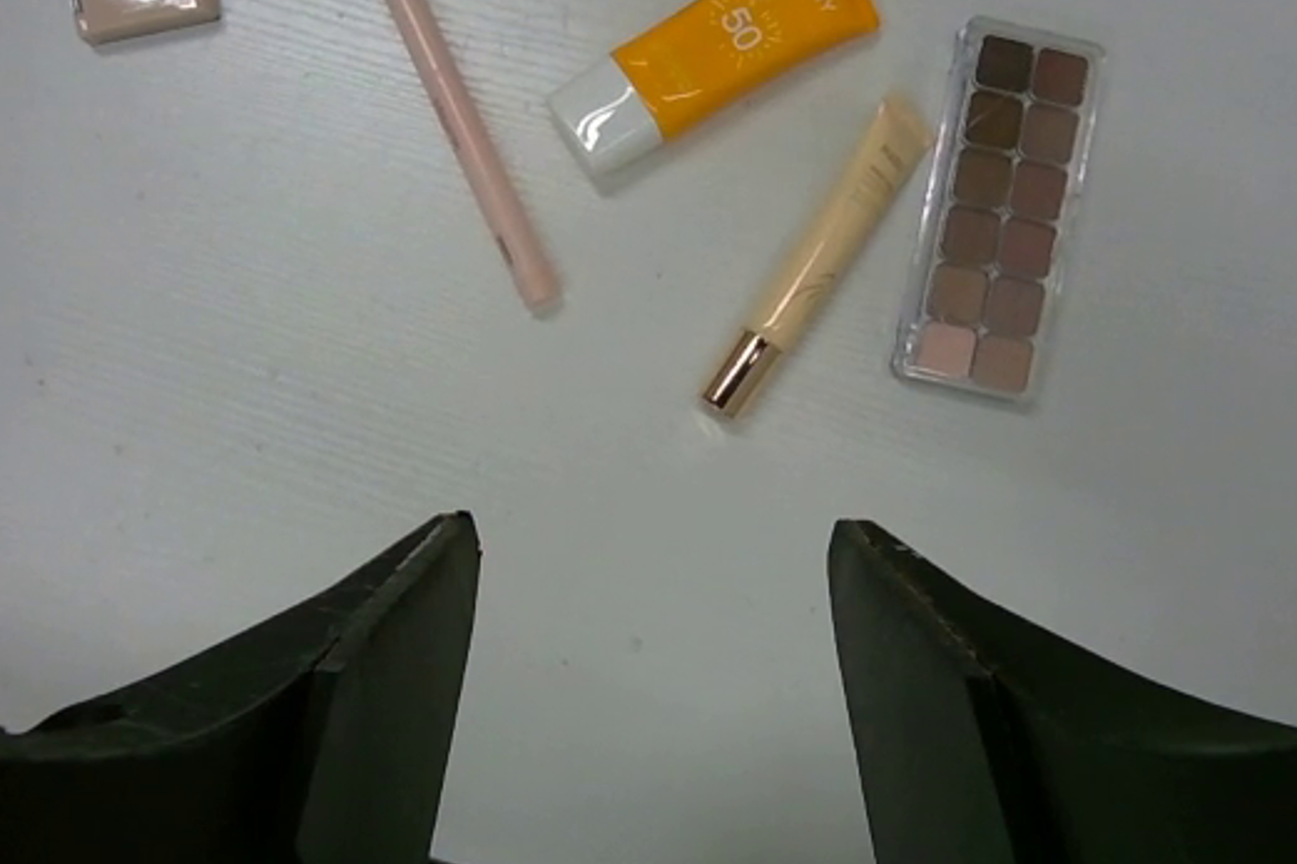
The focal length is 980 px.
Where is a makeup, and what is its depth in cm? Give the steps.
Pixel: (1009, 175)
Edges: (962, 387), (1039, 32)
Size in pixels = sqrt((1039 - 962)^2 + (387 - 32)^2) = 363 px
True size ≈ 12.8 cm
Depth = focal length * true size / size in pixels = 980 * 12.8 / 363 = 34.6 cm
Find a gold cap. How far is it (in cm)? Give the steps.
Pixel: (753, 357)
Edges: (718, 410), (765, 340)
Size in pixels = sqrt((765 - 718)^2 + (410 - 340)^2) = 84 px
True size ≈ 2.8 cm
Depth = focal length * true size / size in pixels = 980 * 2.8 / 84 = 32.7 cm
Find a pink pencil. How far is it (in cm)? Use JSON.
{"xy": [412, 8], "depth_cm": 33.4}
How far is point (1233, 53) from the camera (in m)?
0.351
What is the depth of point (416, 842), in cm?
11.4
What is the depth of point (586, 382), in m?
0.341
